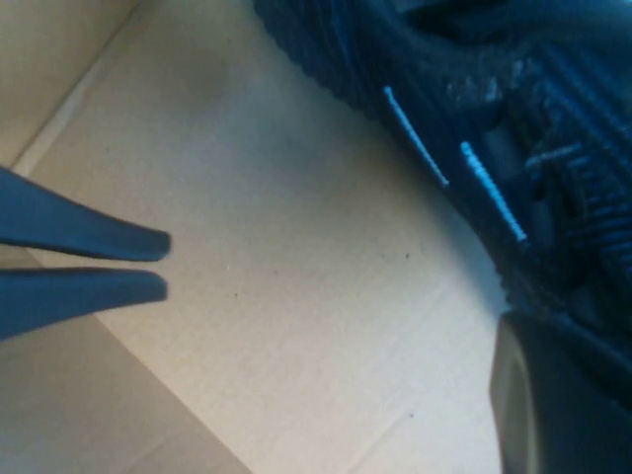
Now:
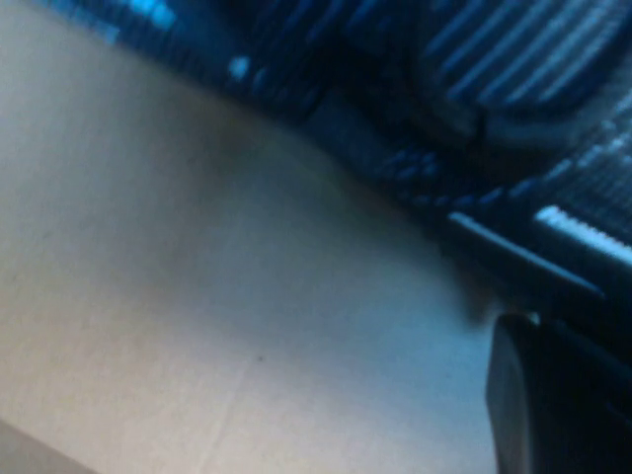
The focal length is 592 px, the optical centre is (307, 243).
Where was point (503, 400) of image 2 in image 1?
on the gripper
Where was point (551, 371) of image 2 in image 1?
on the gripper
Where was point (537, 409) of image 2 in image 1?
on the gripper
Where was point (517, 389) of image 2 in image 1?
on the gripper
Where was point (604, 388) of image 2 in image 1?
on the gripper
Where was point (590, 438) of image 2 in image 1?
on the gripper
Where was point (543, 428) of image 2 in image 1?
on the gripper
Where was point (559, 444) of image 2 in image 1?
on the gripper
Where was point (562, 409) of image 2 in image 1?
on the gripper
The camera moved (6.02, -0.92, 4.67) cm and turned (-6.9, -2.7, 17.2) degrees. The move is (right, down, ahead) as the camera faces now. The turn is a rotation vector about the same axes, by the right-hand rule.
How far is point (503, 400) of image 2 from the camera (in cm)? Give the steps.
In image 1: it moves with the camera, so can't triangulate
Depth by eye ≈ 11.4 cm
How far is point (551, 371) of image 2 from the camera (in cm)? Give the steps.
In image 1: it moves with the camera, so can't triangulate
Depth by eye ≈ 9.0 cm
